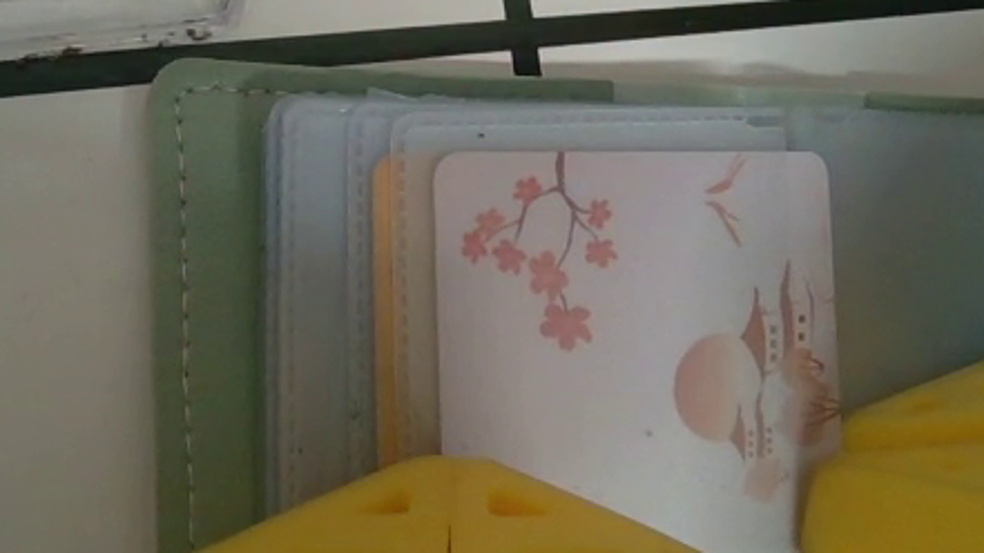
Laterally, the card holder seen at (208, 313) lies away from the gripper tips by 26 mm left.
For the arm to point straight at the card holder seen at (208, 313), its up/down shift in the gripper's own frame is 17 mm up.
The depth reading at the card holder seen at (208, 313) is 96 mm.
